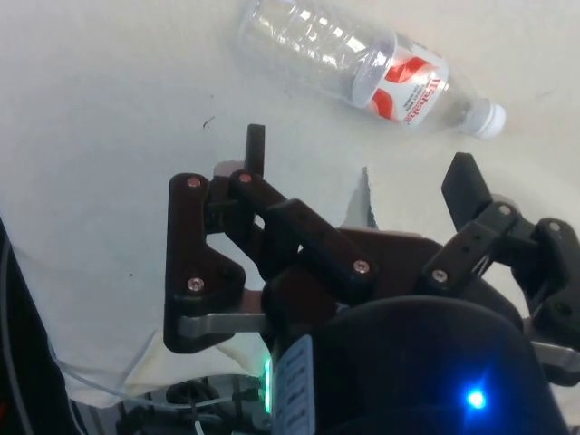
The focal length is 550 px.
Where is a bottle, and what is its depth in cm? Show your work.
Pixel: (363, 58)
Opposite edges: (240, 20), (506, 114)
Apparent size = sqrt((506 - 240)**2 + (114 - 20)**2) = 282 px
True size ~ 23.2 cm
Depth = focal length * true size / apparent size = 550 * 23.2 / 282 = 45.2 cm
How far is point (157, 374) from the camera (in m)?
0.70
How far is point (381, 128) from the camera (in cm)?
50.8
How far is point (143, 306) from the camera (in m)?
0.64
